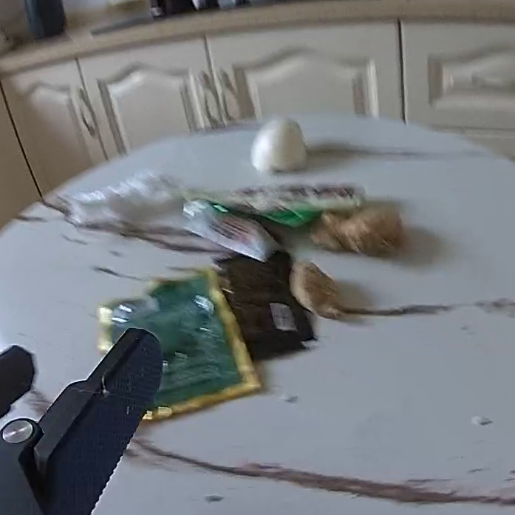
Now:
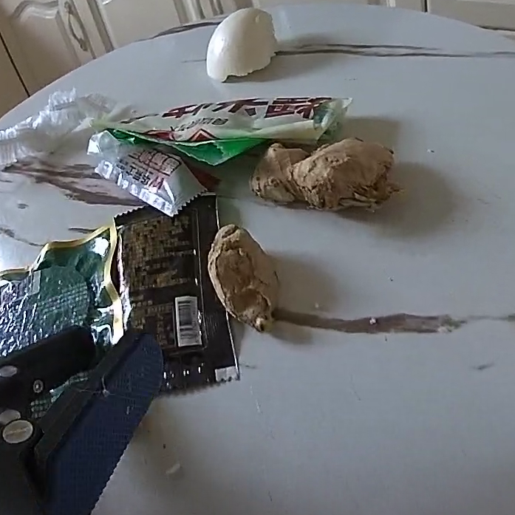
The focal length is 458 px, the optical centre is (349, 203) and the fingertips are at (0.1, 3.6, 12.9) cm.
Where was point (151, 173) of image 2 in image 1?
[235, 231]
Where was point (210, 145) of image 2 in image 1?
[288, 213]
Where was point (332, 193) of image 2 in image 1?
[371, 241]
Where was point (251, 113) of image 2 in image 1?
[304, 193]
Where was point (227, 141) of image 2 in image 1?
[299, 211]
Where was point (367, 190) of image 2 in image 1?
[390, 239]
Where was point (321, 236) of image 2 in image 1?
[360, 269]
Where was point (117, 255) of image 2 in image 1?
[223, 282]
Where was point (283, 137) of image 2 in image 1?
[332, 209]
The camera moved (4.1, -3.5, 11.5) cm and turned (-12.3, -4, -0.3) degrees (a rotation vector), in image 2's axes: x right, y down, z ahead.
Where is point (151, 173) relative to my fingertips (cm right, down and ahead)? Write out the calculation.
In image 1: (235, 231)
Lens distortion: too large to triangulate
Estimated depth ≈ 21.0 cm
Right of the camera ≈ -9.8 cm
Down from the camera ≈ -1.5 cm
Offset = (right, down, depth) − fingertips = (-9.8, -1.5, 21.0) − (0.1, 3.6, 12.9) = (-9.9, -5.1, 8.1) cm
Is that point where the fingertips would close? no
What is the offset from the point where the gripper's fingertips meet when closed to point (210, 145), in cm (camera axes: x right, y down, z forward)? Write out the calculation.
In image 1: (288, 213)
Lens distortion: small
Corrected for the turn = (288, 213) rotated by (12.3, 4, 0.3) degrees = (320, 114)
Parallax in x = 320 − 210 = 110 px
Pixels from centre = 320 − 349 = -29 px
Depth = (focal length × move right − pixels from centre × move ahead) ÷ parallax = (458 × 4.1 − (-29) × 11.5) ÷ 110 = (1877.8 − (-333.5)) ÷ 110 = 2211.3 ÷ 110 = 20.1 cm
Right of the camera ≈ -6.4 cm
Down from the camera ≈ -2.7 cm
Offset = (right, down, depth) − fingertips = (-6.4, -2.7, 20.1) − (0.1, 3.6, 12.9) = (-6.5, -6.3, 7.2) cm
Is that point where the fingertips would close? no
